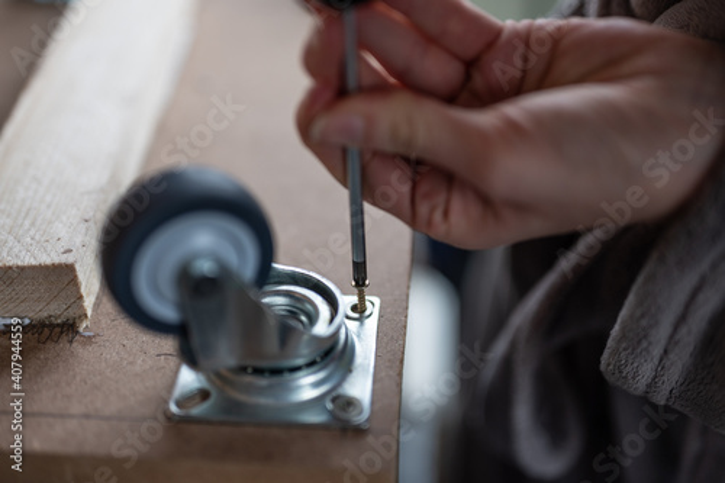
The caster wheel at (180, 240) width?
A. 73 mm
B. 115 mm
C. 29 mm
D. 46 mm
D
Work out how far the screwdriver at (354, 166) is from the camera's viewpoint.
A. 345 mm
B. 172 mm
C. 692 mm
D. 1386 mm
A
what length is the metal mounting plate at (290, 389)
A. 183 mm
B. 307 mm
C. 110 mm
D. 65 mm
D
